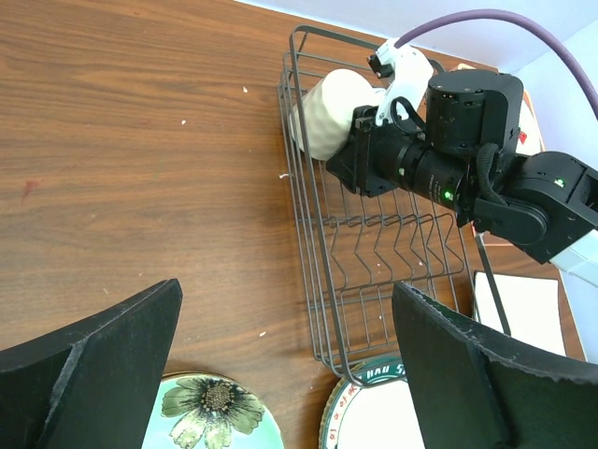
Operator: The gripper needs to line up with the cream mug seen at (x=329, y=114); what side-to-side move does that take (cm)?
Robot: Right 3.8 centimeters.
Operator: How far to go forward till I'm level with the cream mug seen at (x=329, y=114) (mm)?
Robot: 298 millimeters.
